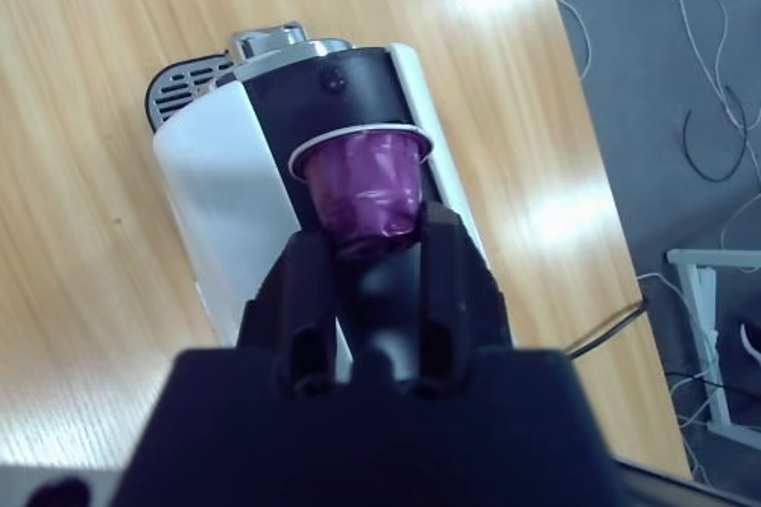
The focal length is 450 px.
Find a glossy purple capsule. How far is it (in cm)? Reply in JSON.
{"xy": [362, 190], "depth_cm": 11.6}
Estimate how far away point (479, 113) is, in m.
0.418
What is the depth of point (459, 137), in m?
0.409
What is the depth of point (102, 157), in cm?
29.8
